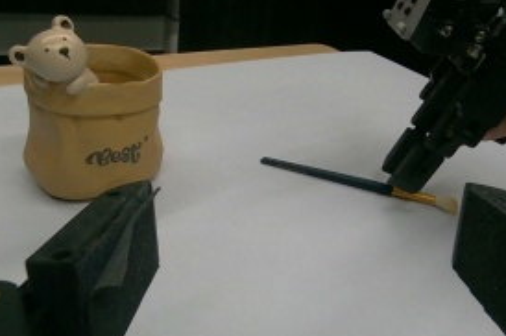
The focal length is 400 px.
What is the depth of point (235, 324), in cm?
20.0
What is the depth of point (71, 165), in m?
0.235
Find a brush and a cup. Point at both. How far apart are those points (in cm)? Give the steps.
Brush: at (325, 176), depth: about 32.8 cm
Cup: at (95, 132), depth: about 22.9 cm
Offset in the image plane: about 14.8 cm
Depth offset = 32.8 - 22.9 = 9.9 cm
Straight-line distance = sqrt(offset in the image plane^2 + depth offset^2) = sqrt(14.8^2 + 9.9^2) = 17.8 cm
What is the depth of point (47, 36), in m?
0.197
